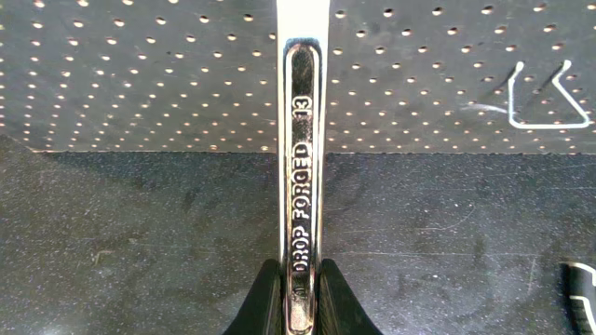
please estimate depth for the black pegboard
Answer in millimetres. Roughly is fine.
Approximately 206 mm
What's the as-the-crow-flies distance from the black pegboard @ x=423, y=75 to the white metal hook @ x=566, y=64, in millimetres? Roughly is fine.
Approximately 85 mm
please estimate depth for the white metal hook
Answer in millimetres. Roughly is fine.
Approximately 189 mm
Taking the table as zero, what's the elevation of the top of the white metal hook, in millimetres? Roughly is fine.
Approximately 119 mm
